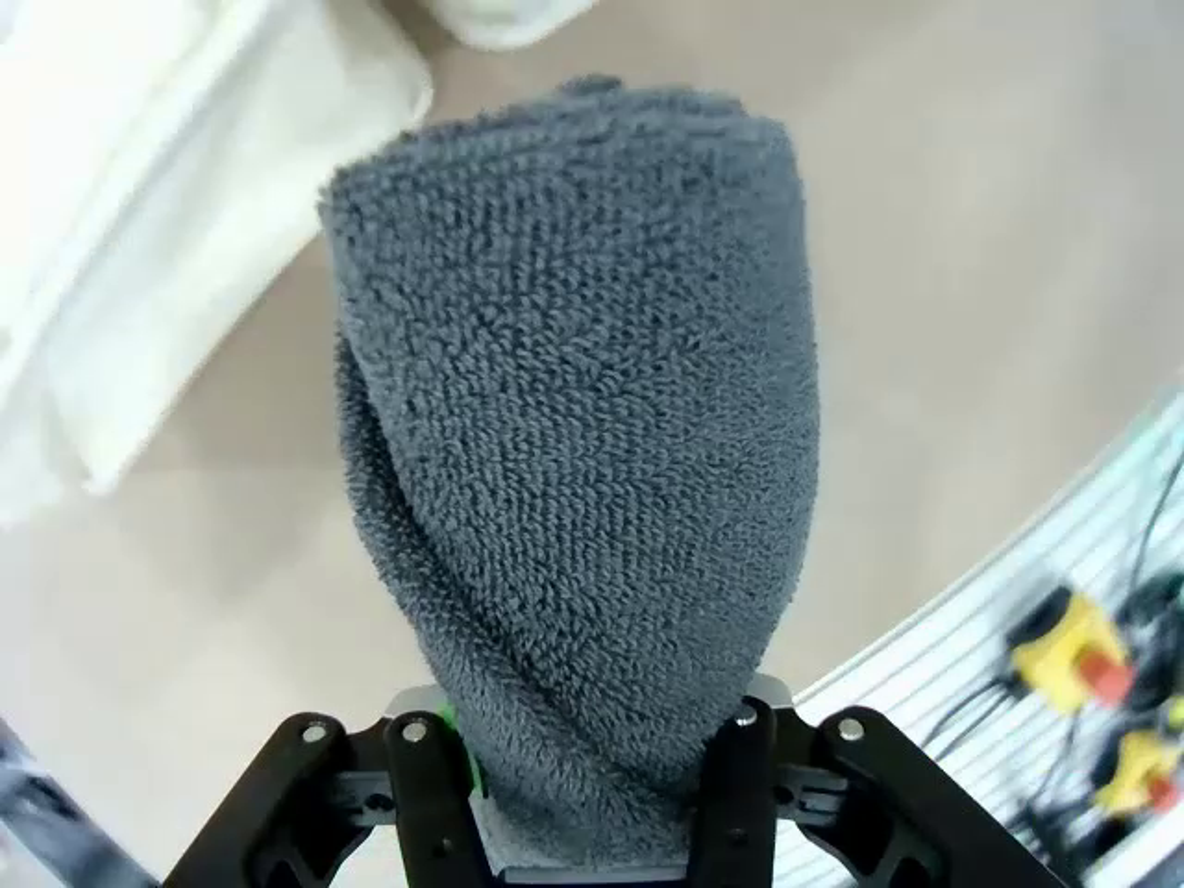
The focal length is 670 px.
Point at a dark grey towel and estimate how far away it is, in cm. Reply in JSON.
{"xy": [578, 389], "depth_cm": 7.7}
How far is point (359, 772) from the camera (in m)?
0.096
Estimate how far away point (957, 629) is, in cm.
46.4
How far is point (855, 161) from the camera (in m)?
0.253
